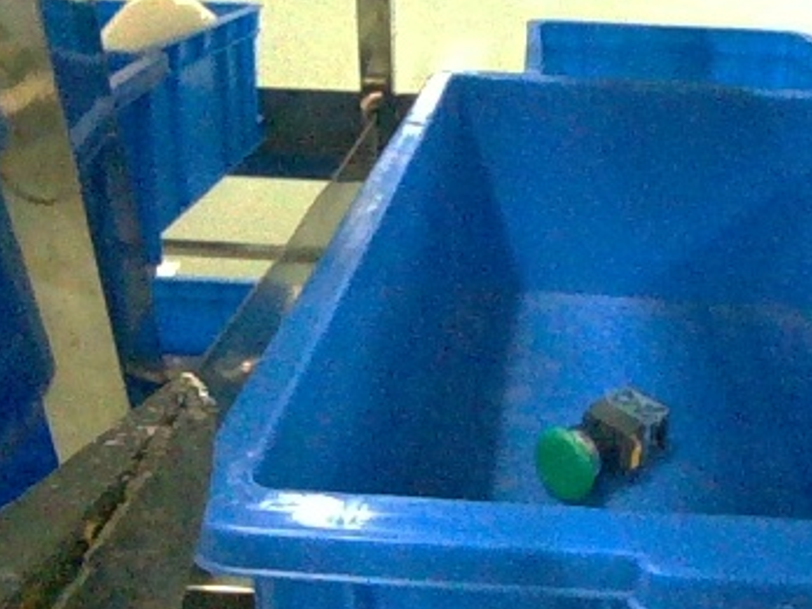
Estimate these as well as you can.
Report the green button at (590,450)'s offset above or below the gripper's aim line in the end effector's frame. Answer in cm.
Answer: down: 28.4 cm
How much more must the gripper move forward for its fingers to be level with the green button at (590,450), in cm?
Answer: ~27.8 cm
